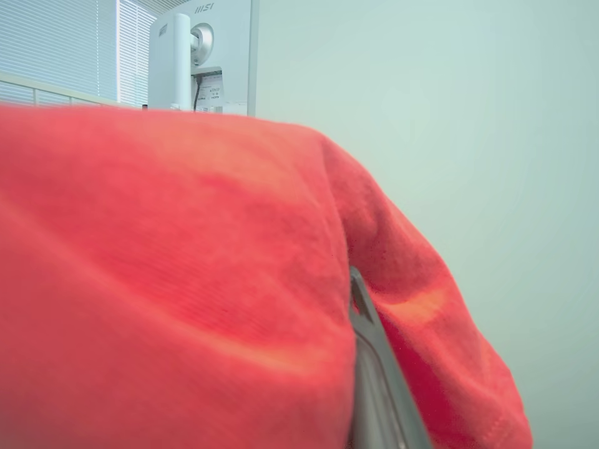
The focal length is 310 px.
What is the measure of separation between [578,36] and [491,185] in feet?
0.94

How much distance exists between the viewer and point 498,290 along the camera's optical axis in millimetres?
578

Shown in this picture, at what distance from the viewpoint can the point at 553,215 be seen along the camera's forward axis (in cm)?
52.0

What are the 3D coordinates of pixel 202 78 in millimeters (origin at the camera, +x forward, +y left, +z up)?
(1054, 323, 488)

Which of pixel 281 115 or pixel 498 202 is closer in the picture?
pixel 498 202

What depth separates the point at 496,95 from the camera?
534mm

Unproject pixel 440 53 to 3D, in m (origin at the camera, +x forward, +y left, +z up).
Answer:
(0.567, -0.272, 0.333)

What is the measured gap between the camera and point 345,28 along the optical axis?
2.126 feet

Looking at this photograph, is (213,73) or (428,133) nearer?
(428,133)

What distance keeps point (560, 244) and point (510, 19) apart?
42.2cm

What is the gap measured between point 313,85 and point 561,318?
70.3 cm

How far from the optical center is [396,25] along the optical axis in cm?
59.8

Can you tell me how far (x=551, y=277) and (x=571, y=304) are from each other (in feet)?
0.20

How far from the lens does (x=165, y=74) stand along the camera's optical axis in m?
1.11

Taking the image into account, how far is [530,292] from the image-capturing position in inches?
21.71

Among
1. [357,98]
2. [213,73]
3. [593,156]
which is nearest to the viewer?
[593,156]

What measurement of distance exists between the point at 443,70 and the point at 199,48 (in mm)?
818

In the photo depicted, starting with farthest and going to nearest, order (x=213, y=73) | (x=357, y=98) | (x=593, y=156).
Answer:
(x=213, y=73) → (x=357, y=98) → (x=593, y=156)

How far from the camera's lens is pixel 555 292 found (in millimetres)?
532

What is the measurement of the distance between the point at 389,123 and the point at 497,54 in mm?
227

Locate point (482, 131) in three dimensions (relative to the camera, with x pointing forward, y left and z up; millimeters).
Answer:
(555, -350, 178)

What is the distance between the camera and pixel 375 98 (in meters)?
0.64

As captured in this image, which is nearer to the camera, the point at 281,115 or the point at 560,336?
the point at 560,336
